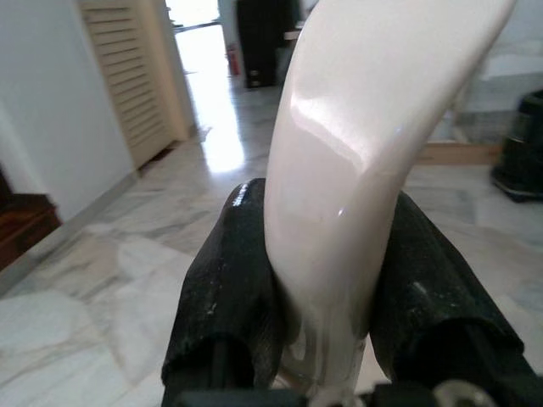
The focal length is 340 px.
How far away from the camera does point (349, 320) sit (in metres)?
0.065

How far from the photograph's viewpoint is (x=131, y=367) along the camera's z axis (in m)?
0.962

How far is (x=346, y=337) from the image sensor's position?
0.226ft

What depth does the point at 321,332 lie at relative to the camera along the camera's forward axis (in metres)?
0.066

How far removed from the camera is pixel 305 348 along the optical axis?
0.069 meters

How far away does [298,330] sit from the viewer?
0.220 ft

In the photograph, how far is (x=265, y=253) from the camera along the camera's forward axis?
64mm

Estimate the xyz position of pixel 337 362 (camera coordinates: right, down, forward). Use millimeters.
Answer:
(13, 34, 72)

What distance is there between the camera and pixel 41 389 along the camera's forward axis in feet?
3.074

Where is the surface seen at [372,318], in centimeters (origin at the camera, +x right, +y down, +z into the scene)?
(2.0, 2.4, 6.9)

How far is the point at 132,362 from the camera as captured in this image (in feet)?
3.200

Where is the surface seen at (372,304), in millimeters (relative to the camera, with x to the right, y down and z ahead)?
(19, 21, 66)
